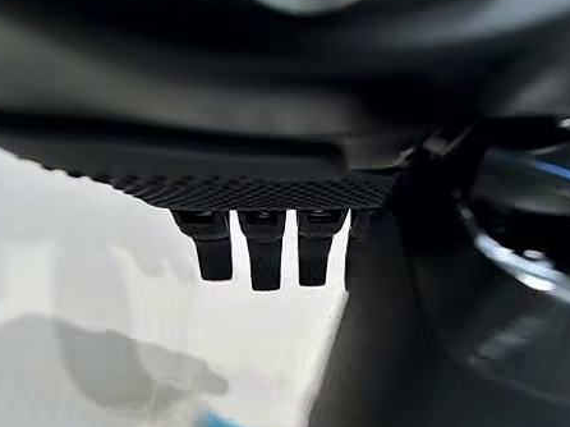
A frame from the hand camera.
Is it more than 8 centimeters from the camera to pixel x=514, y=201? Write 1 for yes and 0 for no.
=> 0
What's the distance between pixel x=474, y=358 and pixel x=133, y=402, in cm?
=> about 20.0 centimeters
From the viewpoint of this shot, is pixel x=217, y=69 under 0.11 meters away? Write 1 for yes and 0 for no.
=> 1
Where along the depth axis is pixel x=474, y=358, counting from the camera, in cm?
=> about 6.0 centimeters
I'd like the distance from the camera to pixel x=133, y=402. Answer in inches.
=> about 8.0 inches
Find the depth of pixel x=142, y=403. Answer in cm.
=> about 20.7 centimeters
